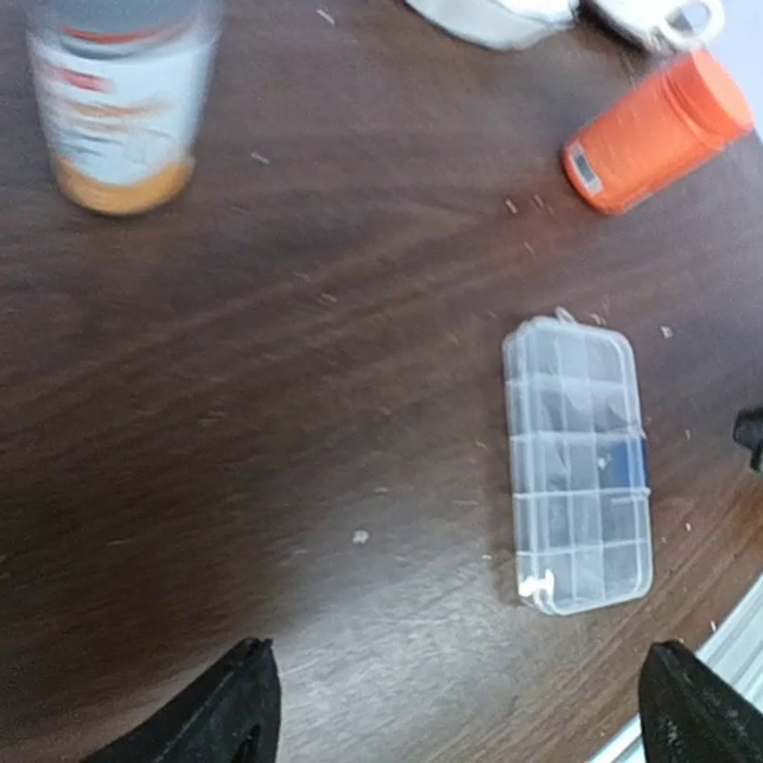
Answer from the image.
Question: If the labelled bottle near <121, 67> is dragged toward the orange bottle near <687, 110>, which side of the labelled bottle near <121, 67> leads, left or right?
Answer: Right.

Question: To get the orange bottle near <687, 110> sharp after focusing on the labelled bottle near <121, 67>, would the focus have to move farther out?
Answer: Yes.

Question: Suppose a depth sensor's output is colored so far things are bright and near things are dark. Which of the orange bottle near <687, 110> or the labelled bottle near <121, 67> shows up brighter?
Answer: The orange bottle.

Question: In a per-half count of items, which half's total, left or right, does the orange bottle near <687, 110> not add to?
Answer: Left.

